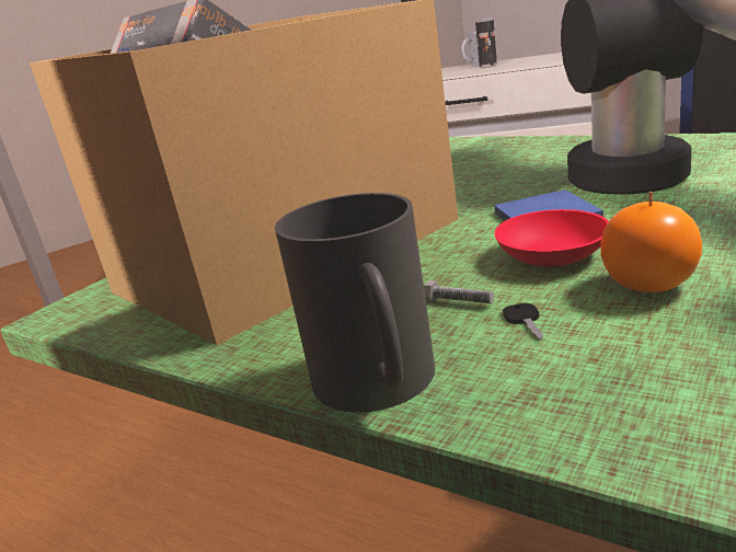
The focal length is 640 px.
Which is closer to the camera if you compare point <414, 246> and the bowl @ <551, 237>? Answer in JSON. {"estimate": "point <414, 246>"}
Depth estimate for the mug @ <347, 305>, please. (in inches) A rough figure will do. Answer in JSON. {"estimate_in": 14}
How much distance separates the camera from the key @ <525, 317>, in inches? A rough figure will do. Answer in JSON. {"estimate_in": 18}
